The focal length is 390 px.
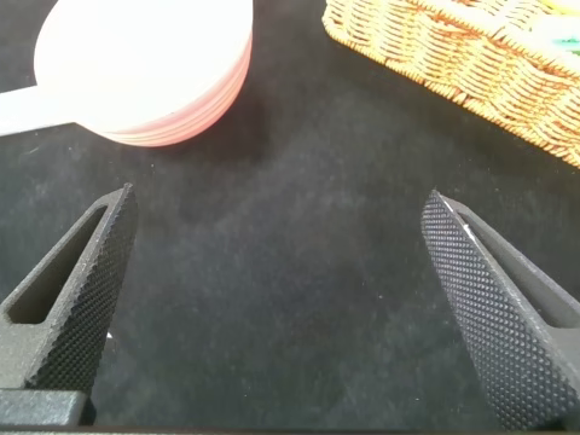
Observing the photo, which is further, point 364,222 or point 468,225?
point 364,222

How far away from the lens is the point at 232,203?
0.901 feet

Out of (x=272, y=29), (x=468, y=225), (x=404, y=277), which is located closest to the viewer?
(x=468, y=225)

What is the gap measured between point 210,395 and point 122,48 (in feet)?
0.809

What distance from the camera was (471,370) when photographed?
224 millimetres

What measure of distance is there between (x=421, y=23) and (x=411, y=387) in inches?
8.50

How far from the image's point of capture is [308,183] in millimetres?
275

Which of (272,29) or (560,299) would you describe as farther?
(272,29)

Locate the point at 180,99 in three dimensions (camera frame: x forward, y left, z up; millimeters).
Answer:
(225, 64, 69)

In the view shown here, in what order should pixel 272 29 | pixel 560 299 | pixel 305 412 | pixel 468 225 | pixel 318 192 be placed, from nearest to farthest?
pixel 560 299 → pixel 468 225 → pixel 305 412 → pixel 318 192 → pixel 272 29

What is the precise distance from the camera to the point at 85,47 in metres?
0.266

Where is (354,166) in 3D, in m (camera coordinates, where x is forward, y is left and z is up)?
(0.275, -0.043, 0.035)

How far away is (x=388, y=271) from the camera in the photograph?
0.815ft

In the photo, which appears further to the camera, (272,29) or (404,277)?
(272,29)

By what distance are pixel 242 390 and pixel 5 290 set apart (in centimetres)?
19.1

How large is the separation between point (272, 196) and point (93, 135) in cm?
16.1

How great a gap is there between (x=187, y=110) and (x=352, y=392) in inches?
7.40

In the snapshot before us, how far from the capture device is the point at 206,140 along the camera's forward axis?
0.968 feet

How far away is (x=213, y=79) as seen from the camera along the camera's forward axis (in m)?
0.228

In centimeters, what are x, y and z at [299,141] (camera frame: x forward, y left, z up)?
(28.7, -0.6, 5.4)

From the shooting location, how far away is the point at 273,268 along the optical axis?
256 mm

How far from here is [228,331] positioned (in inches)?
9.60

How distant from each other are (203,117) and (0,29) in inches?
11.66
